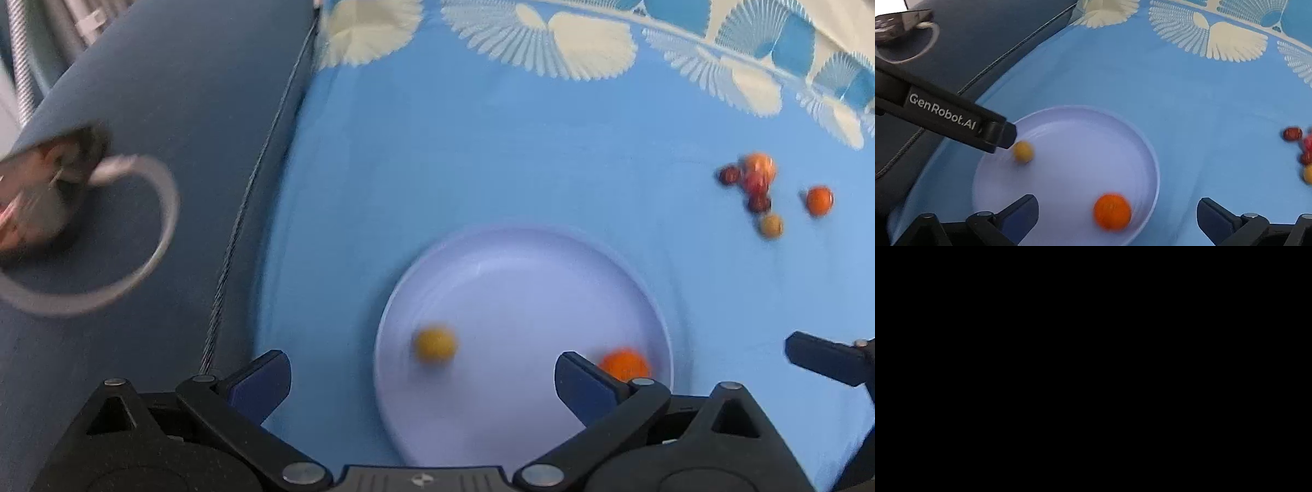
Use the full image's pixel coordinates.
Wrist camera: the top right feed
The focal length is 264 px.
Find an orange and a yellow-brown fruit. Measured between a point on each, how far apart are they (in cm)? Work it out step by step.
Orange: at (1113, 211), depth ~ 23.5 cm
Yellow-brown fruit: at (1023, 151), depth ~ 28.6 cm
Gap across the image ~ 11.7 cm
Depth gap = 28.6 - 23.5 = 5.1 cm
Distance = sqrt(gap across the image**2 + depth gap**2) = sqrt(11.7**2 + 5.1**2) = 12.8 cm
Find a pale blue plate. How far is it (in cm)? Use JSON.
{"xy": [1084, 126], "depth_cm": 32.5}
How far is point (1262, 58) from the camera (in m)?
0.450
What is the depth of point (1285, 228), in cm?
7.8
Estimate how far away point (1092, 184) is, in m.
0.278
